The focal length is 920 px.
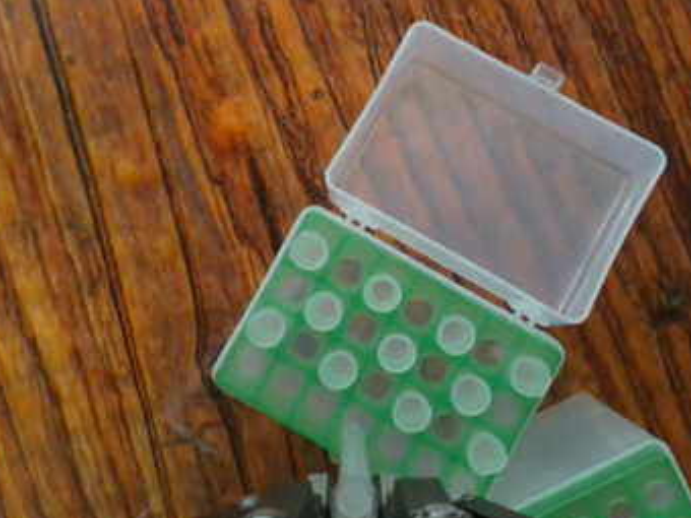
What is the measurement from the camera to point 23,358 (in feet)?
1.719

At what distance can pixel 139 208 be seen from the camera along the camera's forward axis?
20.48 inches

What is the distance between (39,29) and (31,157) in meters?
0.073

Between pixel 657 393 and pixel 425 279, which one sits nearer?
pixel 425 279

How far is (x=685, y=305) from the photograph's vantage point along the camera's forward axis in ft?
1.647

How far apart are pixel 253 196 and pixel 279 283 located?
151 millimetres

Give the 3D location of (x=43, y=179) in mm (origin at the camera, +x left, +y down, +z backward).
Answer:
(170, -45, -524)

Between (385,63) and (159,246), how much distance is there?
16.3 cm

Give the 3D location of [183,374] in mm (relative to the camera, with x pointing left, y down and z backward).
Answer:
(90, 65, -518)

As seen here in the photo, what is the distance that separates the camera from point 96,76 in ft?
1.713

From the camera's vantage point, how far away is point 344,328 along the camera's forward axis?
14.66 inches

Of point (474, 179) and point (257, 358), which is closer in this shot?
point (257, 358)

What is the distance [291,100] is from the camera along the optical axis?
1.690 ft

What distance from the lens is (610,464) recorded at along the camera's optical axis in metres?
0.371

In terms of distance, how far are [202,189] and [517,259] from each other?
0.590 feet

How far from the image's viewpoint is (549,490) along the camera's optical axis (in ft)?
1.219

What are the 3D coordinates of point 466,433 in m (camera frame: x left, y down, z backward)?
(-0.049, 0.070, -0.370)

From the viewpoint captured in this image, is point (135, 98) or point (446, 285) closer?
point (446, 285)

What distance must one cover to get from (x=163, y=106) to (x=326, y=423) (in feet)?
0.754

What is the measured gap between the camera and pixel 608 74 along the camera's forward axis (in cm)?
50.4

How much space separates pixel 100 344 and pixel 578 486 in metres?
0.279
